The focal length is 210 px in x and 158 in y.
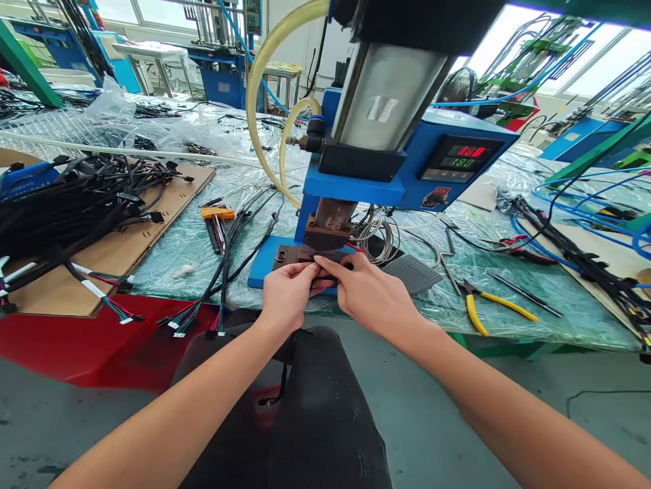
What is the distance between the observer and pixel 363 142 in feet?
0.523

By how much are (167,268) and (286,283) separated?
21.6 cm

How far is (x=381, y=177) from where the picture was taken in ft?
0.569

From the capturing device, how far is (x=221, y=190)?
521mm

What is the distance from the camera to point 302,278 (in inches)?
10.60

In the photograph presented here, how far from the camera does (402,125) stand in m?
0.150

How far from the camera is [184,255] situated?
35.0 cm

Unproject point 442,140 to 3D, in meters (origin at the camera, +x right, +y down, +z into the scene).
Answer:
(0.095, -0.113, 0.183)

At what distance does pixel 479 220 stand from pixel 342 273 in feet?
1.831

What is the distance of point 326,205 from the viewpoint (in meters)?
0.233

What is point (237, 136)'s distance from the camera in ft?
2.587

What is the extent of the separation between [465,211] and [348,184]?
0.623 meters

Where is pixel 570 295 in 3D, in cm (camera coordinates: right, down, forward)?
(47.8, 13.4, 46.7)

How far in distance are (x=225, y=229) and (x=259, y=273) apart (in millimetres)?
167

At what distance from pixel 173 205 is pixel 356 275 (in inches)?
16.63

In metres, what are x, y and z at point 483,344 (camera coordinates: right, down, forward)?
(0.750, 0.636, 1.096)

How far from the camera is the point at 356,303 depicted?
0.247 metres
